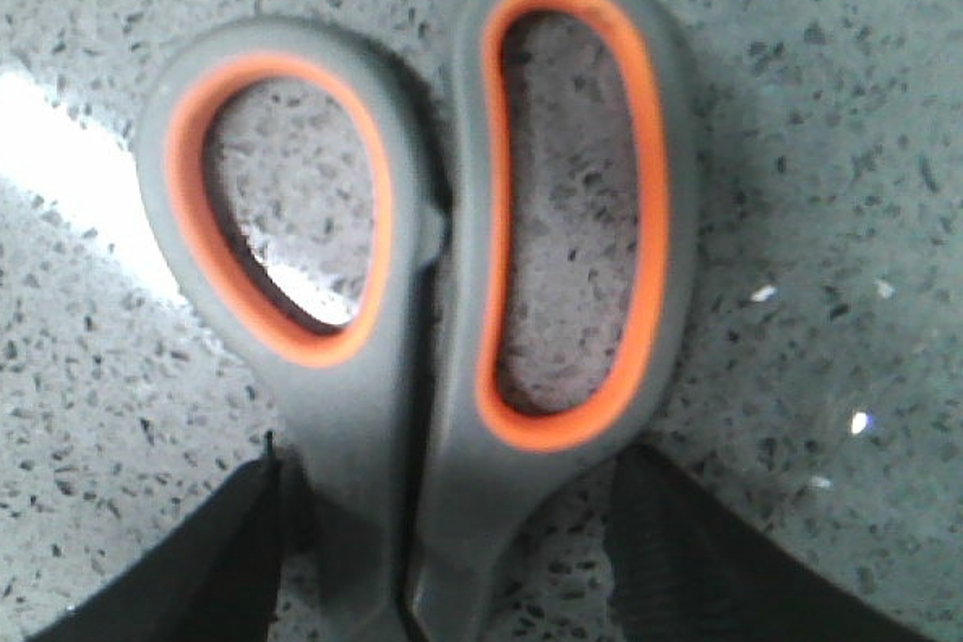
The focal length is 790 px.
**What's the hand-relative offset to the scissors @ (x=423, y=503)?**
left 0.5 cm, then up 0.2 cm, then back 0.1 cm

